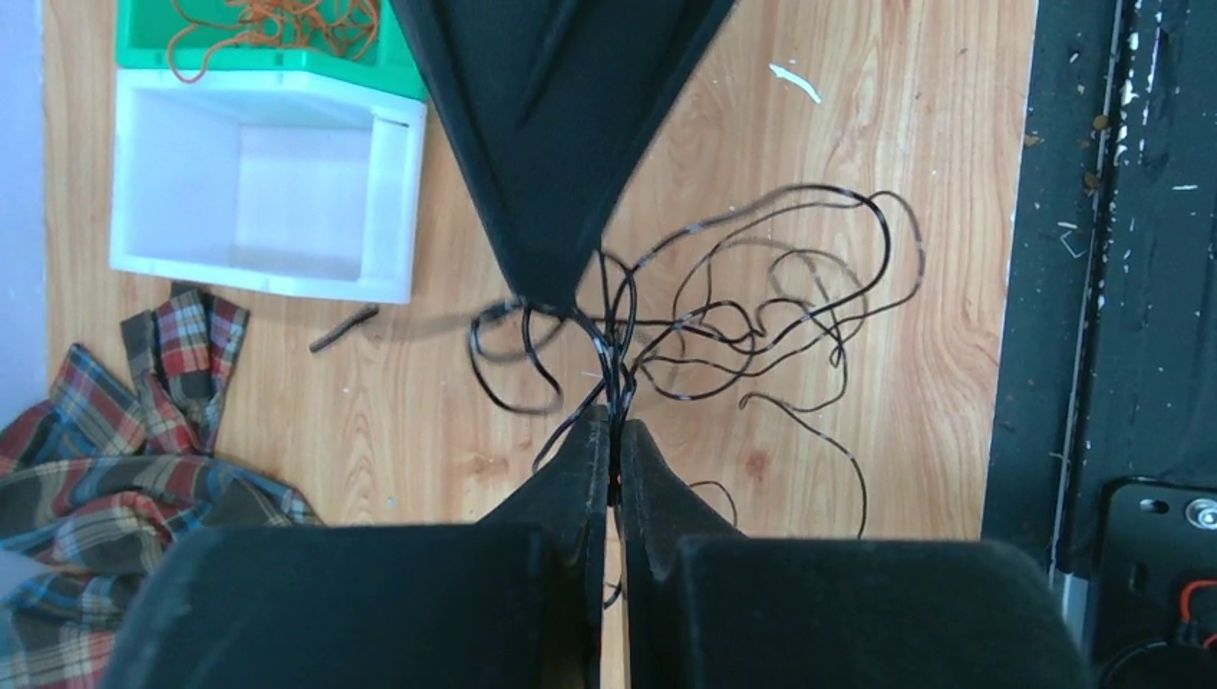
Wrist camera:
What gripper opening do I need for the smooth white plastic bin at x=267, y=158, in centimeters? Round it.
12cm
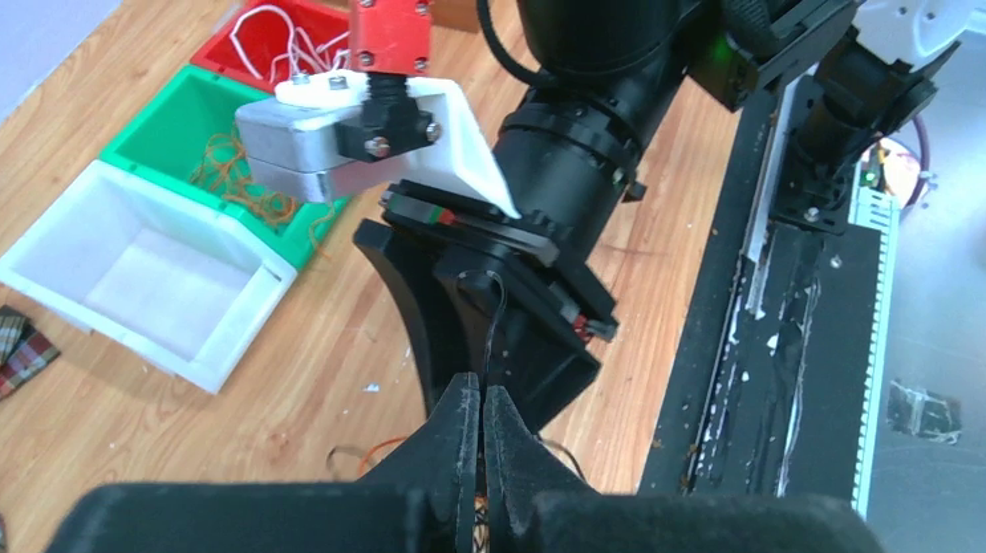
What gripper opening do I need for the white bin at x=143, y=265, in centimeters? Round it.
12cm
